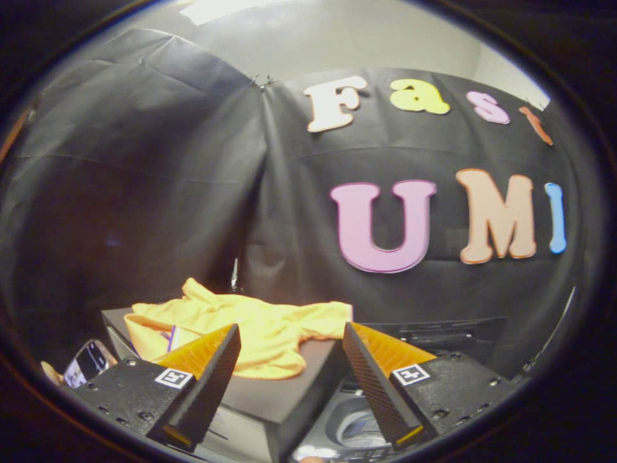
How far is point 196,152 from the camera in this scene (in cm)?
53.0

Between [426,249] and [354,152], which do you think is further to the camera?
[354,152]

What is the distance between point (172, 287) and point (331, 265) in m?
0.479

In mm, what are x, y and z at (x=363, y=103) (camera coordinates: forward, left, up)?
(624, -210, 542)

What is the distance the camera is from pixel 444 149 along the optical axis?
0.507 meters

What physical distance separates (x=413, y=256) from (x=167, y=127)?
0.828m

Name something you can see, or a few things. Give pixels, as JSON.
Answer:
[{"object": "washing machine", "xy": [352, 427]}, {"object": "dark box", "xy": [292, 402]}, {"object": "yellow garment", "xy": [259, 334]}]

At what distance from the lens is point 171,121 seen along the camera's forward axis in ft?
1.460

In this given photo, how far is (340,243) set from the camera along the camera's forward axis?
645 mm

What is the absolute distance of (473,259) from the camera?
17.81 inches

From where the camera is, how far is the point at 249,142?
0.682 m

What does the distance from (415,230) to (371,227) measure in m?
0.132

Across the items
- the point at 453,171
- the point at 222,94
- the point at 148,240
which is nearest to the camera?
the point at 148,240

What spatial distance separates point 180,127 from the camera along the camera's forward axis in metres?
0.475

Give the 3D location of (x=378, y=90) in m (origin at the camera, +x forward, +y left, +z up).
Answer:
(0.603, -0.282, 0.630)

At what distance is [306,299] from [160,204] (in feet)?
1.845

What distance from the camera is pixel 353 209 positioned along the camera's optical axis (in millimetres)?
622

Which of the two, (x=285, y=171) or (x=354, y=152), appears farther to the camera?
(x=285, y=171)
